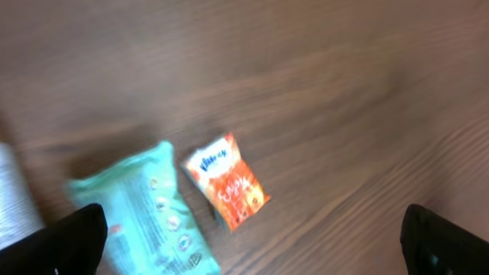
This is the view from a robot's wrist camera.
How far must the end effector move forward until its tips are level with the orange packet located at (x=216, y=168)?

roughly 12.2 centimetres

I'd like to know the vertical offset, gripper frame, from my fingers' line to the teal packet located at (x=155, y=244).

down 10.6 centimetres

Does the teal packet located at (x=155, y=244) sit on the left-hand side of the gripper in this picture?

yes

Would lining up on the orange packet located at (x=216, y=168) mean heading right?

no

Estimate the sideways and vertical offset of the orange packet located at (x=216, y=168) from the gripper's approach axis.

left 2.6 centimetres / down 6.6 centimetres

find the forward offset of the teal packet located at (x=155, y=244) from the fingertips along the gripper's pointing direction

roughly 7.8 centimetres

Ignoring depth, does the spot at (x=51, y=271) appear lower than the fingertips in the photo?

yes

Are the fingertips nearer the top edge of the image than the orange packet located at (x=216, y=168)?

no

